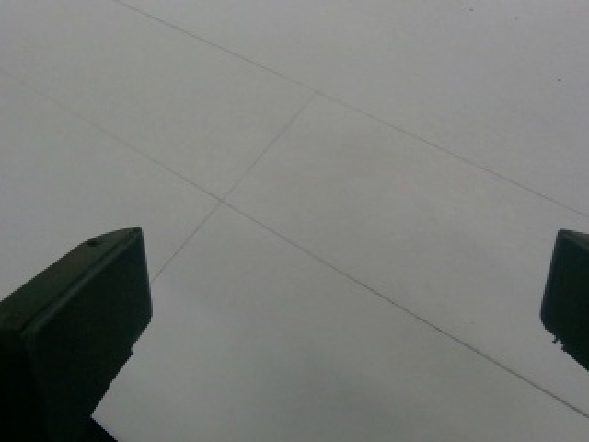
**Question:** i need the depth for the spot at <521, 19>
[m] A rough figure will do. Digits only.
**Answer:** 0.27

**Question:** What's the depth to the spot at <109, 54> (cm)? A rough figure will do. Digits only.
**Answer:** 27

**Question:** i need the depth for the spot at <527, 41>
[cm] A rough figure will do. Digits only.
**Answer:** 26

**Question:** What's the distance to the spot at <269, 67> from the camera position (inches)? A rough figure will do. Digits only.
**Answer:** 10

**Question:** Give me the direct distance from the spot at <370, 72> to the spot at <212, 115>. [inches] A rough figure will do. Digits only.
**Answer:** 4

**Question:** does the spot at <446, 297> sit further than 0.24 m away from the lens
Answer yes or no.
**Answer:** no

